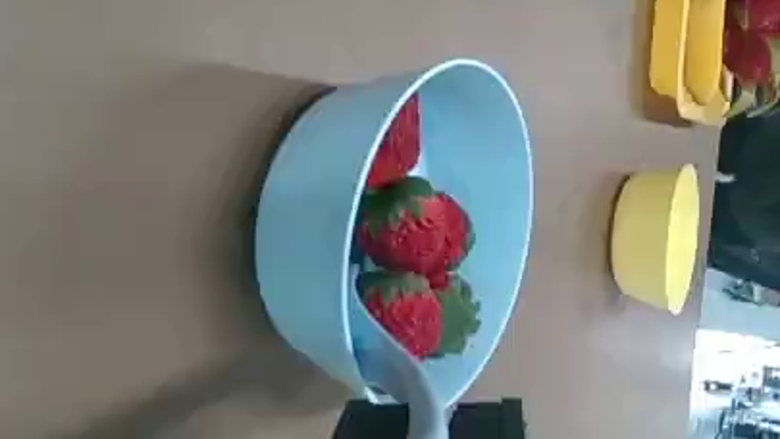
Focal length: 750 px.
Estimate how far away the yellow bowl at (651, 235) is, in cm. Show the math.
Actual size ≈ 10.4 cm
Opposite edges: (650, 306), (657, 169)
Size in pixels = √((657 - 650)² + (306 - 169)²) = 137 px
Depth = focal length · actual size / size in pixels = 750 · 10.4 / 137 = 56.9 cm
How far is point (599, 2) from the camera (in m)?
0.500
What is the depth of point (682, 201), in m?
0.622
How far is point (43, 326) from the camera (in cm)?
17.3
